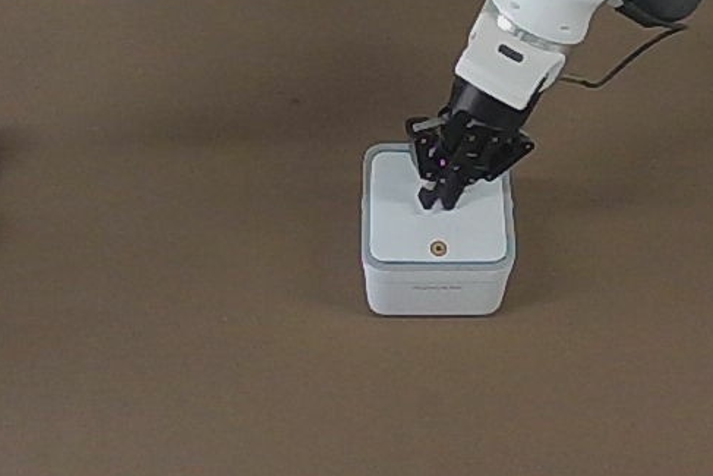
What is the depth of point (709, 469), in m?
0.86
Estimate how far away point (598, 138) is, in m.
1.10
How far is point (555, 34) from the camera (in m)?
0.72
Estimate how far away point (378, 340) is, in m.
0.94
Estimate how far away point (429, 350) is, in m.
0.93
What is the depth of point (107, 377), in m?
0.90
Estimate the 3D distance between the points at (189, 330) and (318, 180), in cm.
22.6
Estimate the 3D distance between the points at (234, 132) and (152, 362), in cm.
30.0
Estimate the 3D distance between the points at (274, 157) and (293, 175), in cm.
3.6
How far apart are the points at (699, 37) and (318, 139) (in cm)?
52.0
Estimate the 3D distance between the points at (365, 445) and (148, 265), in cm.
31.2
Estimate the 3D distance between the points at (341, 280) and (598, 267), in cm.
28.2
